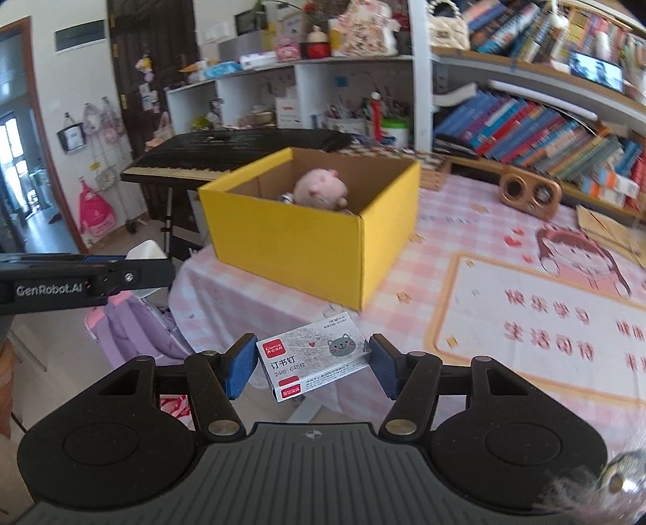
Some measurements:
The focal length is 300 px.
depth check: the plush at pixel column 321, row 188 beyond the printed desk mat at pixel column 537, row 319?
Yes.
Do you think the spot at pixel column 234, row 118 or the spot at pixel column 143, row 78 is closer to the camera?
That would be the spot at pixel column 234, row 118.
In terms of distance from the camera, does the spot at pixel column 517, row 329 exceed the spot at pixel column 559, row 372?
Yes.
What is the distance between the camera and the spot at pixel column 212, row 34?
1130 millimetres, roughly.
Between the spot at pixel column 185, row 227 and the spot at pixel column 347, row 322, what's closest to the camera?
The spot at pixel column 347, row 322 sits closer.
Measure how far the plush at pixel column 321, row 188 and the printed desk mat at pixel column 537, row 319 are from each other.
The distance is about 343 millimetres.
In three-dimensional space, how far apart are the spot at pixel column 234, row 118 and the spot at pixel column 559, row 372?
Somewhere around 1319 millimetres.
